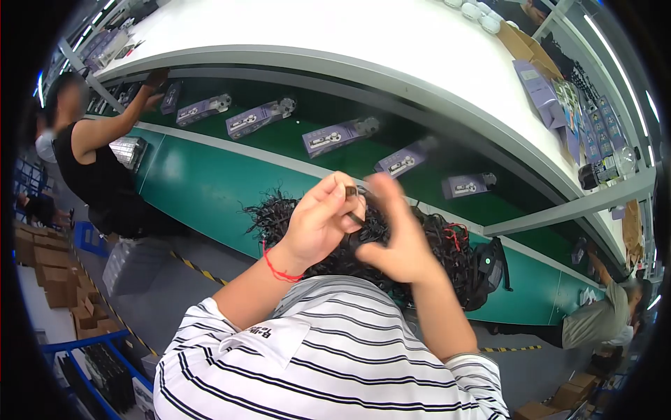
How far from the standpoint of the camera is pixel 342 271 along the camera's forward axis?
630mm

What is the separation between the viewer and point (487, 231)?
0.748m

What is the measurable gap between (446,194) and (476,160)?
22.1cm

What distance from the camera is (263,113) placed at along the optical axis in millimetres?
761

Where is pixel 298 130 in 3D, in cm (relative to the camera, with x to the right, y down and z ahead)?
(-17.7, -33.7, 82.7)

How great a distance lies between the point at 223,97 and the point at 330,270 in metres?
0.896

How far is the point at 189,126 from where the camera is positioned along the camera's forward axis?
807 millimetres

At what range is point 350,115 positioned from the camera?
854mm

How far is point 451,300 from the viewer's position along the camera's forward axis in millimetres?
303

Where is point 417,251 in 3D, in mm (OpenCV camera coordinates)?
(105, 54, 283)

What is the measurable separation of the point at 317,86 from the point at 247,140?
0.369 meters

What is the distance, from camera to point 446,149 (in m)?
0.752

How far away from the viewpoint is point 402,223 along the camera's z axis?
10.99 inches

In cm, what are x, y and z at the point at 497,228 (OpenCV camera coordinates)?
(66.3, 6.8, 73.4)

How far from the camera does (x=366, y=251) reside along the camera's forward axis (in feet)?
0.842

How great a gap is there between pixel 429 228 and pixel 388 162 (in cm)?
26.8

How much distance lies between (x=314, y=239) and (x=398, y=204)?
12.2 cm
